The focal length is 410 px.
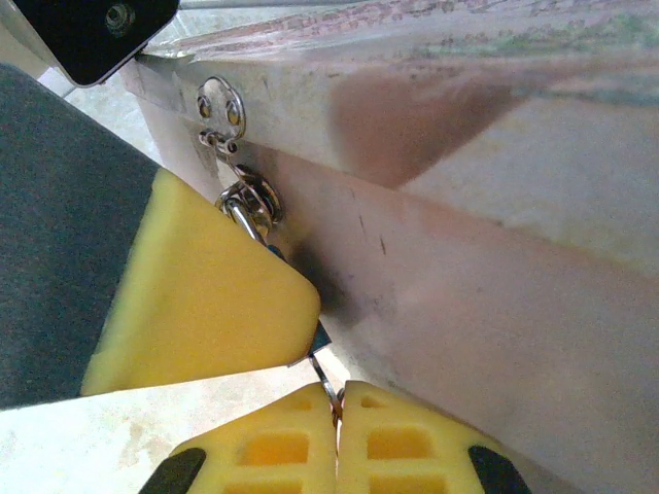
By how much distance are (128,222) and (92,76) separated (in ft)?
0.274

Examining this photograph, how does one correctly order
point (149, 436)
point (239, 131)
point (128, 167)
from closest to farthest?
1. point (128, 167)
2. point (239, 131)
3. point (149, 436)

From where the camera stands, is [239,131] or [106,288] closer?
[106,288]

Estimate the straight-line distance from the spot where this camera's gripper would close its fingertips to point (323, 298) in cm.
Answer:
2.4

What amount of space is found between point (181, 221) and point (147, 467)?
187 mm

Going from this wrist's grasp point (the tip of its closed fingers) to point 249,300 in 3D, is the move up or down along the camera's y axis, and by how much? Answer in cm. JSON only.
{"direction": "up", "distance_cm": 2.7}

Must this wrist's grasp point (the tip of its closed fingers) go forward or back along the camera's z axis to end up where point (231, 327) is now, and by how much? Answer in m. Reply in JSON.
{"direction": "back", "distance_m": 0.024}

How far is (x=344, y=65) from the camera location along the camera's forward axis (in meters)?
0.058

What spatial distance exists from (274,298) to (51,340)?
3.4 centimetres

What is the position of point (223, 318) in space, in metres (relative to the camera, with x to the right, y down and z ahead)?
(-0.018, 0.011, 0.068)

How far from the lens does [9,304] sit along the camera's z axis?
2.19 inches

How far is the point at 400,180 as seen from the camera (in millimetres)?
61

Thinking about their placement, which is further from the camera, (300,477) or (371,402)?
(371,402)

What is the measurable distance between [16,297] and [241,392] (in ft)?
0.542

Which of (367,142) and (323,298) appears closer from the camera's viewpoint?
(367,142)

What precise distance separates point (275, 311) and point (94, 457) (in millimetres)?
202

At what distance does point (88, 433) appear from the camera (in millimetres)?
220

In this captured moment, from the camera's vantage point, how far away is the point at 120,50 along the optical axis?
0.120 m

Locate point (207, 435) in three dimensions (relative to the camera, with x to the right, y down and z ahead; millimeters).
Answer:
(-21, 31, 68)

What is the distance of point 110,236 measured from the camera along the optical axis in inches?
2.38

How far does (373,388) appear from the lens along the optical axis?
0.086 m

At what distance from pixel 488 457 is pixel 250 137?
2.96 inches

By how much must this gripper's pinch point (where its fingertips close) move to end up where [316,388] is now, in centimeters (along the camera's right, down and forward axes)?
(-0.3, -0.6, -0.7)

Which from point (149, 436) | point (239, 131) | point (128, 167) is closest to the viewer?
point (128, 167)

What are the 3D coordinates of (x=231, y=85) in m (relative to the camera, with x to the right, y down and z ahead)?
(-0.021, -0.035, 0.084)

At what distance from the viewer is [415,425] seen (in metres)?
0.071

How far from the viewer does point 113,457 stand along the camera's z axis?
0.679 ft
